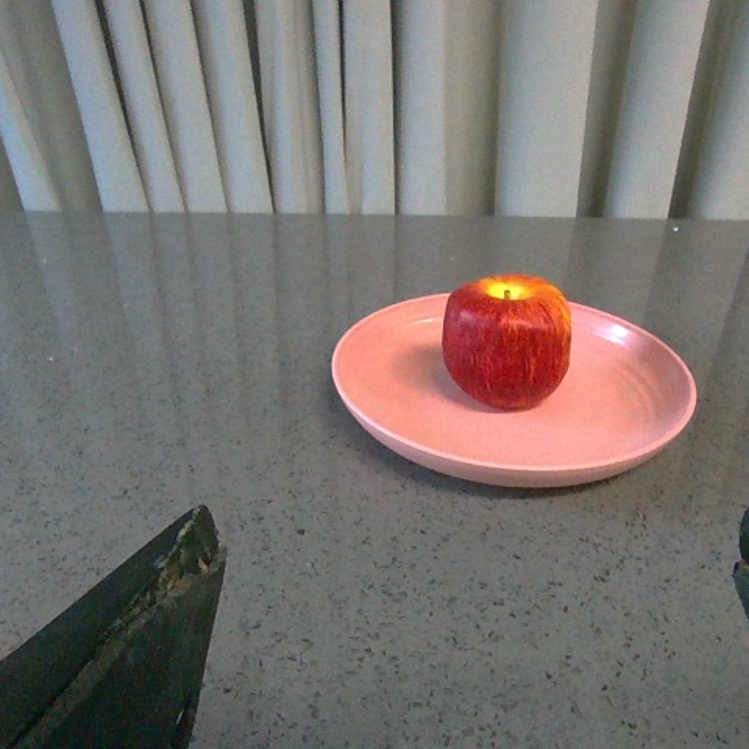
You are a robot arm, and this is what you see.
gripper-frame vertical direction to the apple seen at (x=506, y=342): down
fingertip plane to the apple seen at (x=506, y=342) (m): 0.200
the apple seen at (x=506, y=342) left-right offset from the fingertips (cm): 3.8 to the right
